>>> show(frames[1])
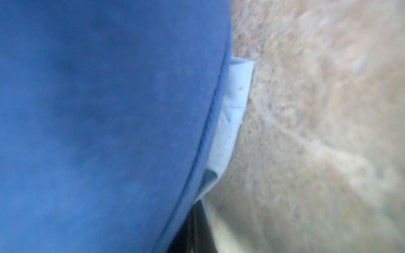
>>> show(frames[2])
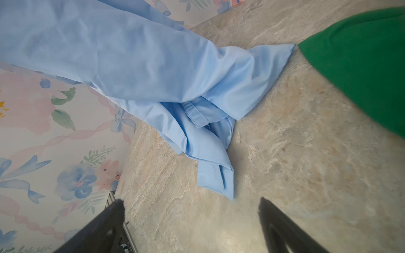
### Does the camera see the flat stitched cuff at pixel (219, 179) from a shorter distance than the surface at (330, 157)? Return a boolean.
false

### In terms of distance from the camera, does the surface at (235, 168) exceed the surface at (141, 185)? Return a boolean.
false

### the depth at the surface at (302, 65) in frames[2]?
23.4cm

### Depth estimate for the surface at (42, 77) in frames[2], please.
47.6cm

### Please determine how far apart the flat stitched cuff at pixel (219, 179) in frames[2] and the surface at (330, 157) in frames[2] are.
16.6cm

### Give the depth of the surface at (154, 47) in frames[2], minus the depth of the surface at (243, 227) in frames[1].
13.5cm

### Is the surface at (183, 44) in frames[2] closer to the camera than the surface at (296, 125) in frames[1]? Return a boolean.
false

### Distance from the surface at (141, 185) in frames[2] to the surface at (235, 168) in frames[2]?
36.5cm

